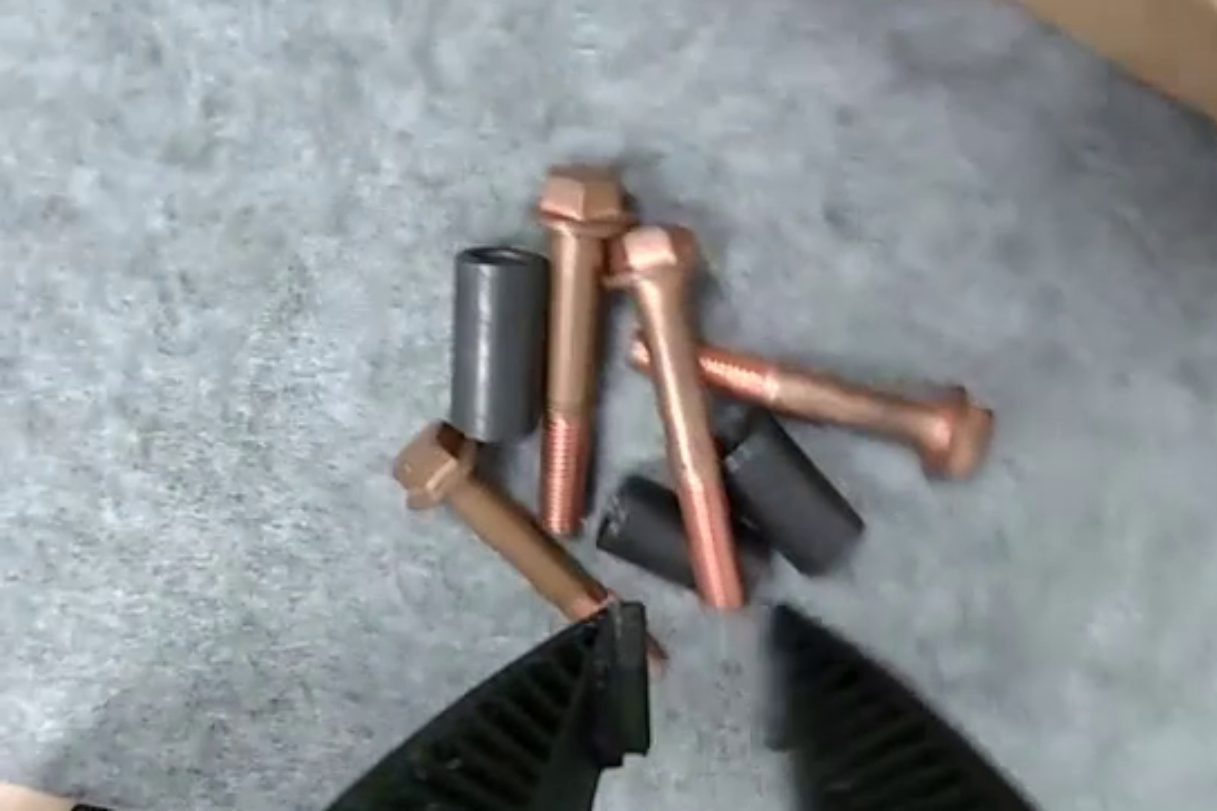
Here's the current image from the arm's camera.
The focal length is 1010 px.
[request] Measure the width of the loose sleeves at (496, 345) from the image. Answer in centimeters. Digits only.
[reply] 1.7
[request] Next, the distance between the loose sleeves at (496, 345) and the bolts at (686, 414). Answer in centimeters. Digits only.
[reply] 3.8
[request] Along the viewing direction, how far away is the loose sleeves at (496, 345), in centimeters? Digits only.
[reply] 18.7
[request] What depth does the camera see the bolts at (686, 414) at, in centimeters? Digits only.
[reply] 19.4
